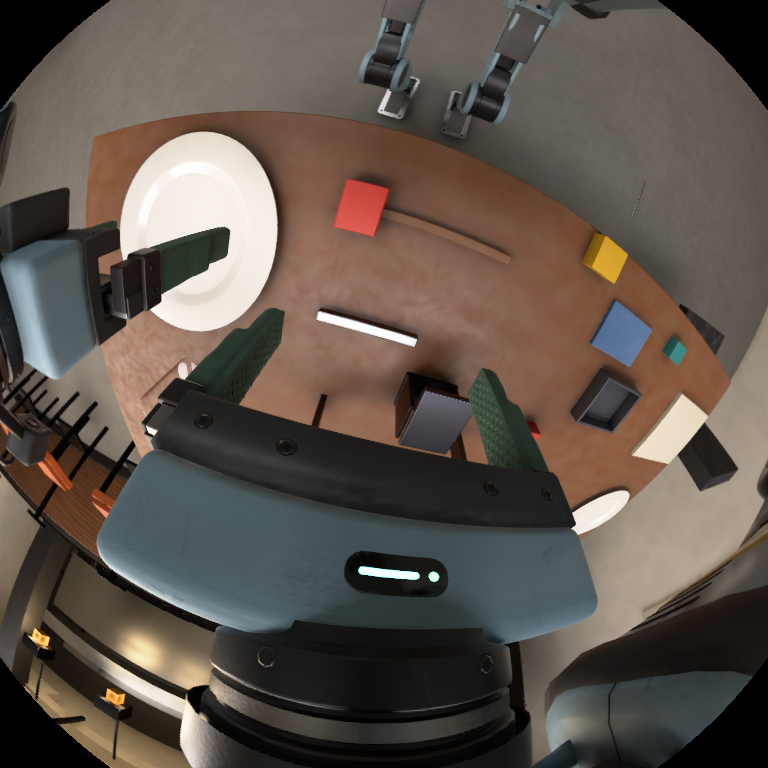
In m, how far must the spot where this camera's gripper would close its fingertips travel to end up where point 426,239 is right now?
0.209

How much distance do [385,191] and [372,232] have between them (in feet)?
0.151

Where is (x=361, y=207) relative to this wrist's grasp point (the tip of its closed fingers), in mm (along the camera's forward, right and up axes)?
(97, -22, 163)

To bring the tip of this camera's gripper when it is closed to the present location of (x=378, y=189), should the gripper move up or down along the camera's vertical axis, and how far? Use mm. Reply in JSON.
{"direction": "up", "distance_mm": 178}

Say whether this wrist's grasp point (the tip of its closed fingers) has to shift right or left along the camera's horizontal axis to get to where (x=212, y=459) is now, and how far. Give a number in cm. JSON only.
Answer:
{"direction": "left", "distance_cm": 3.4}

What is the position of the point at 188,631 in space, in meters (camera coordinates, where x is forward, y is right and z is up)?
(2.782, -3.474, -4.399)

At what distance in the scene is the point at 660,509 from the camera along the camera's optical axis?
171.3cm

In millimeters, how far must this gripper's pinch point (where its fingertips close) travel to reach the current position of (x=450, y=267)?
214

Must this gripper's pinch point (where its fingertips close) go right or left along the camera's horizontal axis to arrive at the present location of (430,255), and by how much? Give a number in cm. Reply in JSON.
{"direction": "right", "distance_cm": 5.4}

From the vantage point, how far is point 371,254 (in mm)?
304

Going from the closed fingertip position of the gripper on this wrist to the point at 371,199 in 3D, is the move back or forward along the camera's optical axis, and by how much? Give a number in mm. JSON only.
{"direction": "forward", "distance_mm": 92}

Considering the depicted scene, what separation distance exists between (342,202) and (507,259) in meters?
0.195

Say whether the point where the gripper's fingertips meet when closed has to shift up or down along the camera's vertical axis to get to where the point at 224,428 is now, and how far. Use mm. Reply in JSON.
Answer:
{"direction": "down", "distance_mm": 26}

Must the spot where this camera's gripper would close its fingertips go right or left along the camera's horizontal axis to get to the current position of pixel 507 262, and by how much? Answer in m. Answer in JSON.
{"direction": "right", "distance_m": 0.145}

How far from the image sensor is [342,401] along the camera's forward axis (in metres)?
0.432

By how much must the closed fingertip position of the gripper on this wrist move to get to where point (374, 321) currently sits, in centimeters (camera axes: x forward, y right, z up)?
(20.2, -1.1, 6.3)

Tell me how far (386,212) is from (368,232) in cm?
3.3

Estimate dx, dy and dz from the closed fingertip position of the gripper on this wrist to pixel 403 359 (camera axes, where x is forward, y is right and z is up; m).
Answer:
(0.233, 0.027, 0.017)

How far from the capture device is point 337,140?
22.5 cm

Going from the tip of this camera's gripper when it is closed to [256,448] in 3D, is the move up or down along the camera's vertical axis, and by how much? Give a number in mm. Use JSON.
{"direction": "down", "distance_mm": 30}
